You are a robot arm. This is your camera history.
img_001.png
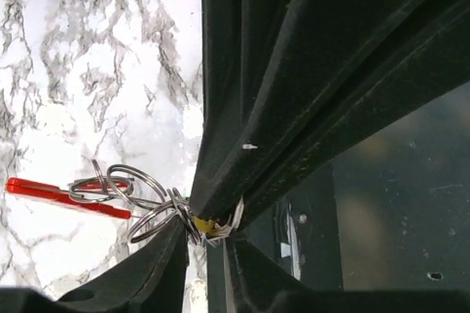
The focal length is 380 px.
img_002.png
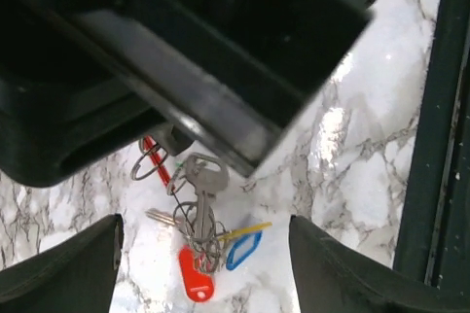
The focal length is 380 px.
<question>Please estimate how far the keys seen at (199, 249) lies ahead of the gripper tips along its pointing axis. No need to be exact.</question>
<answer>6 cm</answer>
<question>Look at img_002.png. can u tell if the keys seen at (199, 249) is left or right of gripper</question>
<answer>left</answer>
